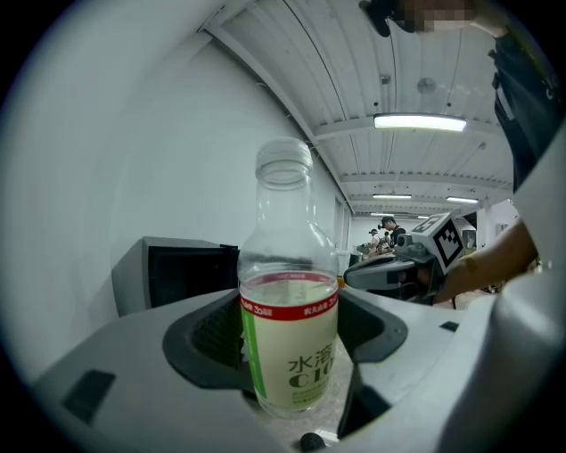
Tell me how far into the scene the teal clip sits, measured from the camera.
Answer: I can't tell, because I don't see any teal clip.
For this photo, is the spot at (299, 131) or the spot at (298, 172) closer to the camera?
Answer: The nearer to the camera, of the spot at (299, 131) and the spot at (298, 172), is the spot at (298, 172).
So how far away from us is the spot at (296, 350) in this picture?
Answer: From the lens, the spot at (296, 350) is about 73 millimeters away.
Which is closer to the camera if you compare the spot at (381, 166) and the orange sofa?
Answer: This image doesn't seem to have an orange sofa in it.
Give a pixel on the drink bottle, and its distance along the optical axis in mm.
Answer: (288, 328), 67 millimeters
